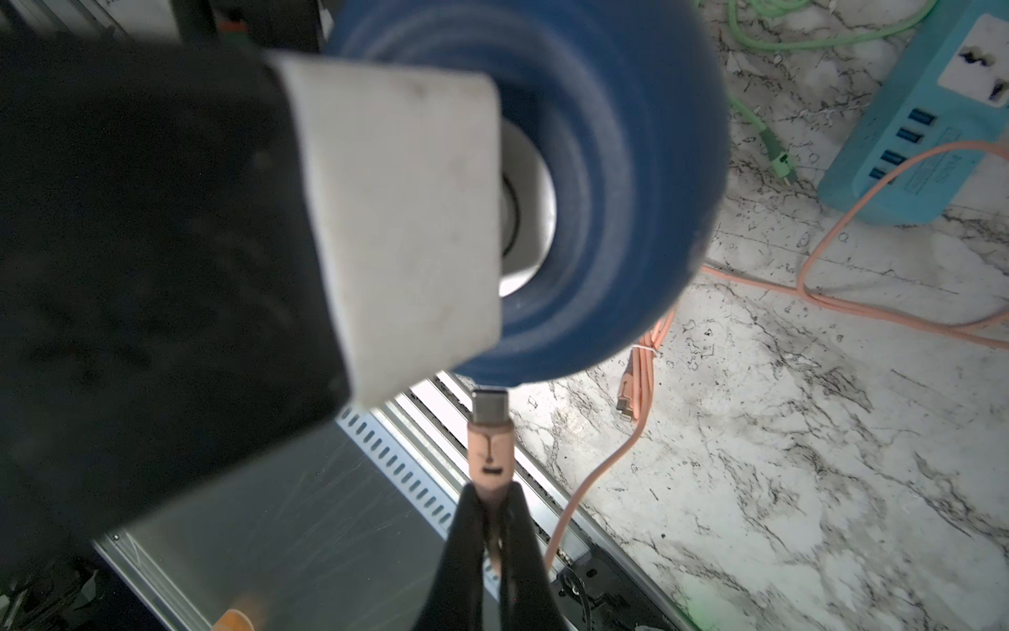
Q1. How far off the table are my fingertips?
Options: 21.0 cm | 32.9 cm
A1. 21.0 cm

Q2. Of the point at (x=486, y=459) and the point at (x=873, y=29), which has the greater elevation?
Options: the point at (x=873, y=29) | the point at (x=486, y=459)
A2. the point at (x=486, y=459)

